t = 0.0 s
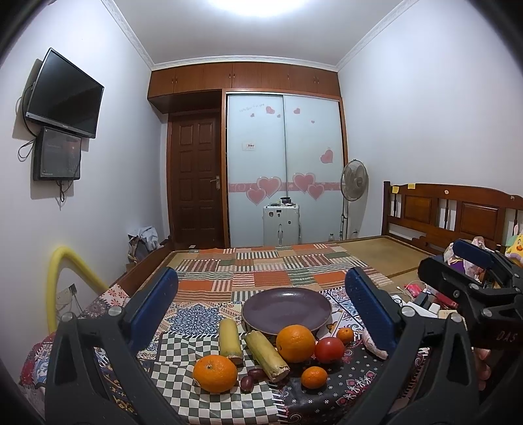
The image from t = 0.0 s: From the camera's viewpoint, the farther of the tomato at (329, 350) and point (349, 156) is point (349, 156).
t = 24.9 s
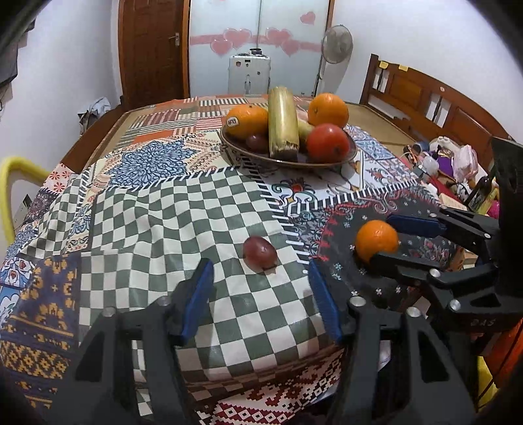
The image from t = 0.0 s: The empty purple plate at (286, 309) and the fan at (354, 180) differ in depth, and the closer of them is the empty purple plate.
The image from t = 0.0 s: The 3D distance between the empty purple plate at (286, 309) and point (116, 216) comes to 5.8 feet.
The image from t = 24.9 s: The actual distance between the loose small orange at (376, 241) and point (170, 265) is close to 0.5 feet.
